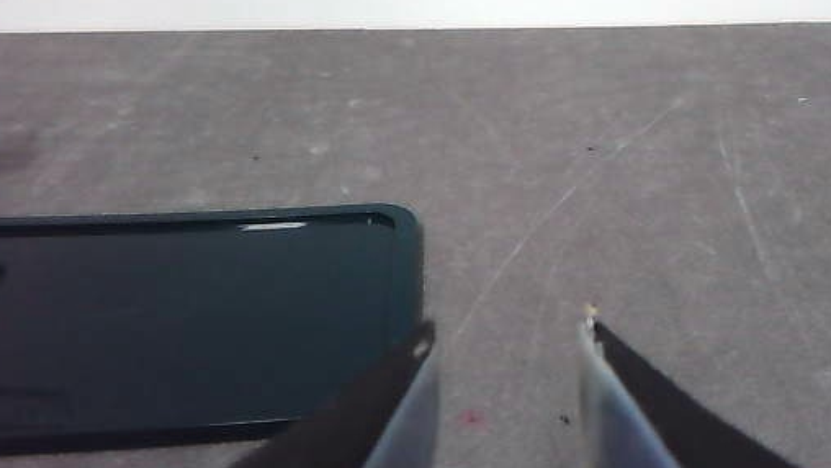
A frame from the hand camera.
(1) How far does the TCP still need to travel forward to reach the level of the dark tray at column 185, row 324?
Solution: 18.9 centimetres.
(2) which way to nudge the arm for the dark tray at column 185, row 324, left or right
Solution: Left.
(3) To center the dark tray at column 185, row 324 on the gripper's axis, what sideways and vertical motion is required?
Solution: Left by 14.8 centimetres, down by 10.4 centimetres.
